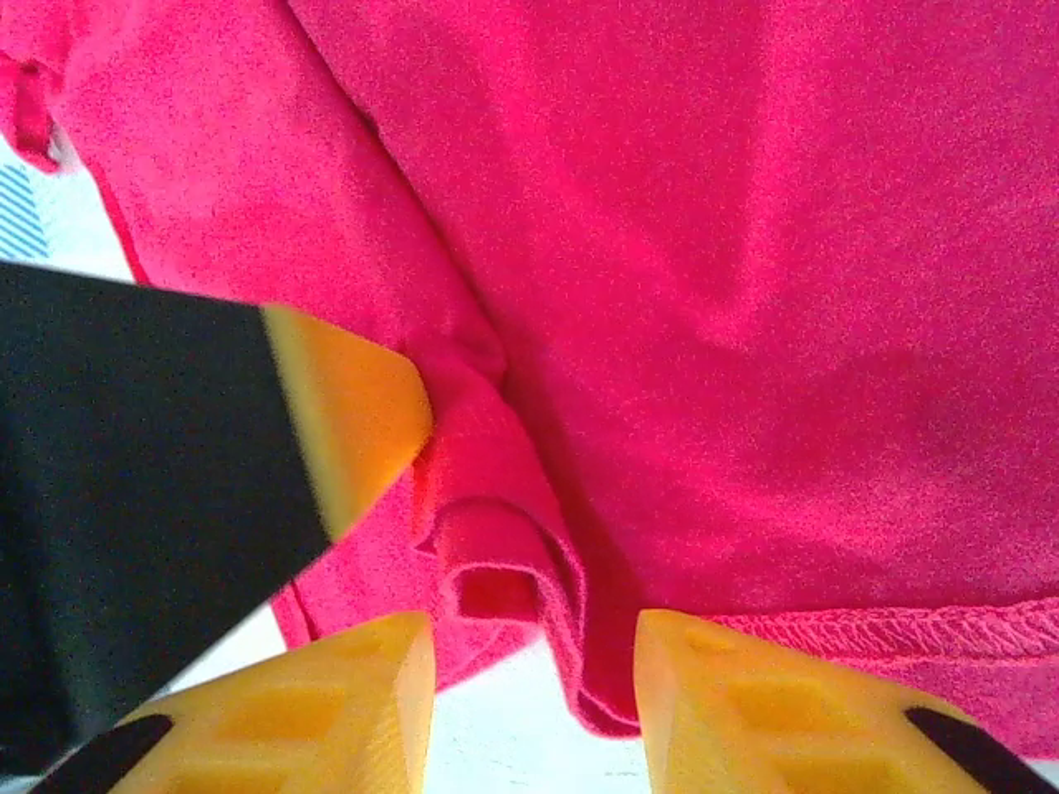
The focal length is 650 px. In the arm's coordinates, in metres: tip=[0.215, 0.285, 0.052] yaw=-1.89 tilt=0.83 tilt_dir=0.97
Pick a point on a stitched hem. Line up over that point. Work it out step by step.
Stitched hem: pixel (894, 632)
Where the gripper would land: (689, 551)
Offset right in the picture: about 0.035 m
Offset up in the picture: about 0.000 m
Picture right, in the arm's axes = (cos(yaw), sin(yaw)) = (cos(-1.89), sin(-1.89)) = (-0.314, -0.949)
Picture up, in the arm's axes = (-sin(yaw), cos(yaw)) = (0.949, -0.314)
Move = offset right * picture right + offset up * picture up = 0.035 * (-0.314, -0.949) + 0.000 * (0.949, -0.314) = (-0.011, -0.033) m
Target = tip + move = (0.215, 0.285) + (-0.011, -0.033) = (0.204, 0.252) m
Distance to move = sqrt((-0.011)^2 + (-0.033)^2) = 0.035 m
Lined up already (within 0.02 m)? 0.035 >= 0.02, so no
